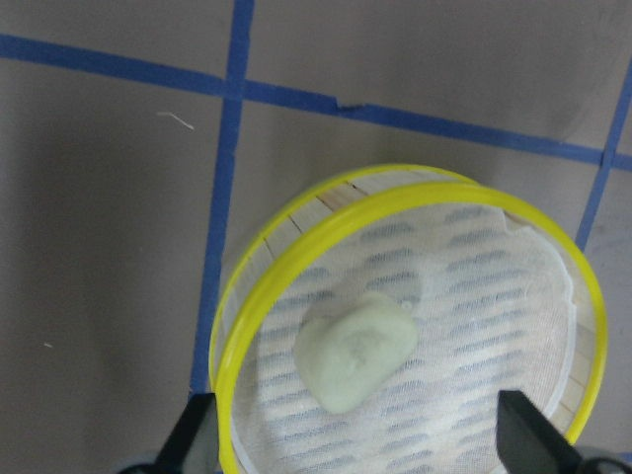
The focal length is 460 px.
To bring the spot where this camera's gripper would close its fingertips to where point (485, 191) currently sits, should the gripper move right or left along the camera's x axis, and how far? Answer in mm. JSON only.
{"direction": "right", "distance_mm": 66}

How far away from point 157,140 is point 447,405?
231 mm

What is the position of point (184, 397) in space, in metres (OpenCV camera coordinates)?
(-0.081, 0.096, 0.273)

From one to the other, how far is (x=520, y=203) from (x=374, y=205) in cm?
7.7

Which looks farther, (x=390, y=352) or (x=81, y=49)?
(x=390, y=352)

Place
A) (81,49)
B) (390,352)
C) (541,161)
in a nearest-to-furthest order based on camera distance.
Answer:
(81,49) < (390,352) < (541,161)

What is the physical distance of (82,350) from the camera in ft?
0.820

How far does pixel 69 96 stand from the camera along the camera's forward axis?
21.5 cm

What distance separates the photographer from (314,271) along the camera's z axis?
0.782 ft

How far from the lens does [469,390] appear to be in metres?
0.288

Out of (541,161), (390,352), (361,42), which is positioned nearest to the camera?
(361,42)

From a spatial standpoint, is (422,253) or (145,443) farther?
(145,443)

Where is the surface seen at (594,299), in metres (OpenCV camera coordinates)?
(0.154, 0.036, 0.255)

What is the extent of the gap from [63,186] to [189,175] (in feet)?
0.197

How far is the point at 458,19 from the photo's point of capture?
25.0cm

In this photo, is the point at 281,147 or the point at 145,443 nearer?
the point at 281,147

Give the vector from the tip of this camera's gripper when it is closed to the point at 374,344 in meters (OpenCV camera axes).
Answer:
(0.019, 0.004, 0.102)

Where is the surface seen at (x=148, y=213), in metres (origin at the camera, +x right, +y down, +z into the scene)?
(-0.090, -0.012, 0.239)

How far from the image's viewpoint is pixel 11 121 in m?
0.212

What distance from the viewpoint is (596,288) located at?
9.95 inches

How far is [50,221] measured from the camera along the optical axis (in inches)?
8.97

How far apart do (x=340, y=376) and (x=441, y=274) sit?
0.271ft

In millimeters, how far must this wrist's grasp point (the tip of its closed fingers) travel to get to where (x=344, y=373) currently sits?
103

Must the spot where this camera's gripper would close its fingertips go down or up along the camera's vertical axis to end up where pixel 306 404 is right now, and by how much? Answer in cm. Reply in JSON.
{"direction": "down", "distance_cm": 3.8}

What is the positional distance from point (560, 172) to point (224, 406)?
0.247 m

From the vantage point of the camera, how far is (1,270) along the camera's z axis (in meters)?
0.228

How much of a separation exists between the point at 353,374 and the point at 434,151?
5.45 inches
